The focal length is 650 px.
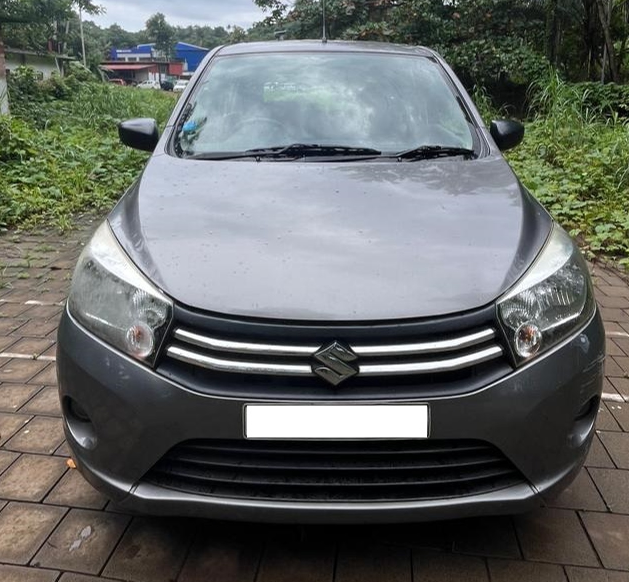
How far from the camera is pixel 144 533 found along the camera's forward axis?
6.43 ft

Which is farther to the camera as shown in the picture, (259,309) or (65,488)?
(65,488)

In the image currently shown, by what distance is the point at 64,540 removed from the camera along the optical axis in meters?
1.93

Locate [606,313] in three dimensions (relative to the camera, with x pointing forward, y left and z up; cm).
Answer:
(374, -170, -13)

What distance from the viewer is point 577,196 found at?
5797 mm

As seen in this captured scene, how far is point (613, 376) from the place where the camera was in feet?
9.64

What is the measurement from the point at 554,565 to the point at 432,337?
82 cm

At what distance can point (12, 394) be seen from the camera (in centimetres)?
279

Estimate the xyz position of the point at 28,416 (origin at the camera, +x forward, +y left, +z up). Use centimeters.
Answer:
(261, 116, -51)

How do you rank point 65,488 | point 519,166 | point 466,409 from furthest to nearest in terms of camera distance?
1. point 519,166
2. point 65,488
3. point 466,409

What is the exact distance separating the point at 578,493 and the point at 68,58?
2782cm

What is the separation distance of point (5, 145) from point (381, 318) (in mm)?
6873

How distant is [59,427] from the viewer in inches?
99.9

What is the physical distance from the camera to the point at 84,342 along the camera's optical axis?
167 centimetres

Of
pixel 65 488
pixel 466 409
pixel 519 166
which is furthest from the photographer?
pixel 519 166

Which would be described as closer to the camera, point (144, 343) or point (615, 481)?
point (144, 343)

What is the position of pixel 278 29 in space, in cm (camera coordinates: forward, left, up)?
(1541, 87, 624)

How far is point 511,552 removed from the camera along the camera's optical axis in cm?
187

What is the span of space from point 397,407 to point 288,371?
0.27 meters

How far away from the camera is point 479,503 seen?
158 cm

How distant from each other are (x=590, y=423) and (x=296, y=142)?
5.08 ft

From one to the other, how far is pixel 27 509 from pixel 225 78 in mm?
2013
